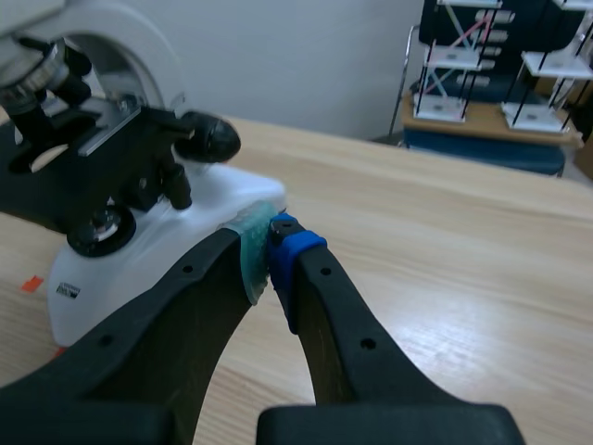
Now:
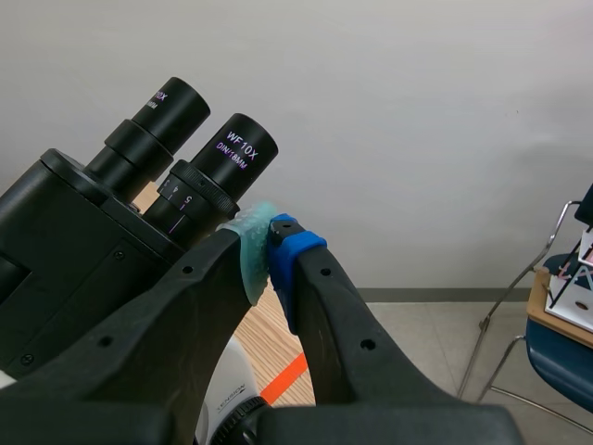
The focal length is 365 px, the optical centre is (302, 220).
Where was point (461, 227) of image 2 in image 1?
[340, 84]
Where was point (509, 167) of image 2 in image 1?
[362, 15]
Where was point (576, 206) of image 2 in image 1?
[417, 30]
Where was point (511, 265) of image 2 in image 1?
[389, 110]
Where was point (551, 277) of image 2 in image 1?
[414, 95]
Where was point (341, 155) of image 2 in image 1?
[216, 35]
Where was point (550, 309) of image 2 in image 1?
[417, 115]
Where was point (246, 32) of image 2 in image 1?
out of view
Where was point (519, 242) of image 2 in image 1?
[389, 86]
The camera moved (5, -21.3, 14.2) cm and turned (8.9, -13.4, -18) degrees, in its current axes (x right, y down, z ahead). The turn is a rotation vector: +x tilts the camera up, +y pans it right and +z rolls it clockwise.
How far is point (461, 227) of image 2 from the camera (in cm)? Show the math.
In image 1: (340, 84)
Lens distortion: small
With the camera's turn undone = (340, 84) rotated by (-8.9, 13.4, 18) degrees = (459, 170)
Shift in y = 170 - 227 = -57 px
Pixels from centre = 170 - 220 = -50 px
Depth = (focal length · move down - pixels from centre · move ahead) / shift = (365 · (-21.3) - (-50) · 14.2) / (-57) = (-7774.5 - (-710)) / (-57) = -7064.5 / (-57) = 123.9 cm
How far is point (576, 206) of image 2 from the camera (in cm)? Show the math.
In image 1: (417, 30)
Lens distortion: small
With the camera's turn undone = (417, 30) rotated by (-8.9, 13.4, 18) degrees = (559, 138)
Shift in y = 138 - 206 = -68 px
Pixels from centre = 138 - 220 = -82 px
Depth = (focal length · move down - pixels from centre · move ahead) / shift = (365 · (-21.3) - (-82) · 14.2) / (-68) = (-7774.5 - (-1164.4)) / (-68) = -6610.1 / (-68) = 97.2 cm
